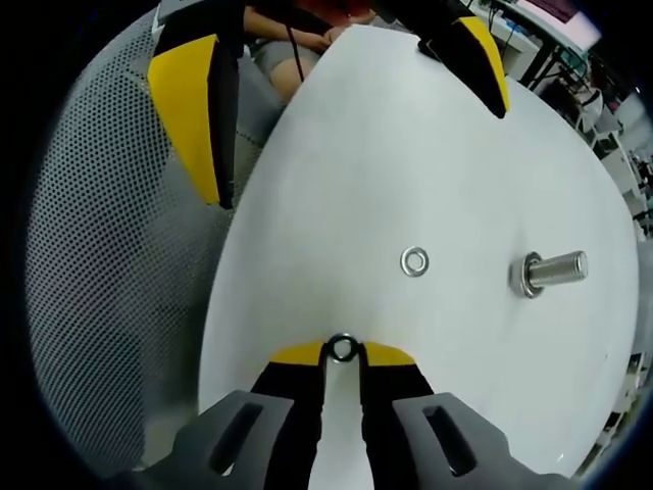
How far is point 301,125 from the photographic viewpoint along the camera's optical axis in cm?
15.8

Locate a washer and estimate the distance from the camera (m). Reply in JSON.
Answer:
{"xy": [344, 350], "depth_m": 0.121}

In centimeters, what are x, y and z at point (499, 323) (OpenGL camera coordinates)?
(12.4, -5.5, -12.0)

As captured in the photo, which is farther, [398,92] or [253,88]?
[398,92]

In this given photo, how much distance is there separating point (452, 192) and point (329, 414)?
17.9 cm

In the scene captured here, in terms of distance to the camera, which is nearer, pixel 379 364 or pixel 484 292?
pixel 379 364

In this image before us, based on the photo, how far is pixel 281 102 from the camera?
16.4 centimetres

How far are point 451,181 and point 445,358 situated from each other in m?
0.130

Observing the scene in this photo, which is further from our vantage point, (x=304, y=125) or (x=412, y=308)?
(x=304, y=125)

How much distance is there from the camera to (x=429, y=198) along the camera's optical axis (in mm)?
141

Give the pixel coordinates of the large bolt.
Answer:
(551, 274)

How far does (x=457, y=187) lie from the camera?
143 millimetres

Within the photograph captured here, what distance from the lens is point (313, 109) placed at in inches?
6.38

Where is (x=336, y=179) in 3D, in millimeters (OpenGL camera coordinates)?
(2, 49, -145)

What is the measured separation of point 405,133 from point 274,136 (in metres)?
0.108

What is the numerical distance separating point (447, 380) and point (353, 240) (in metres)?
0.117

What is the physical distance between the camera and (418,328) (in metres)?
0.123

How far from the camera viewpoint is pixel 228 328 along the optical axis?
0.408 feet

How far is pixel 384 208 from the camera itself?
5.50 inches
